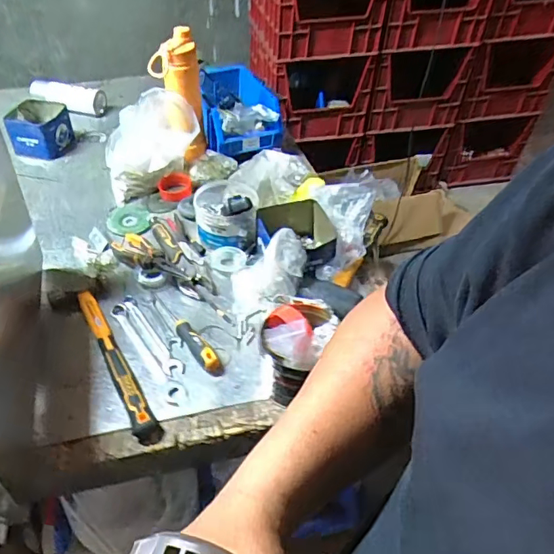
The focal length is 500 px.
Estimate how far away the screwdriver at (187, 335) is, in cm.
76.7
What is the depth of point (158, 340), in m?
0.772
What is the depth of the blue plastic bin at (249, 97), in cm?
116.8
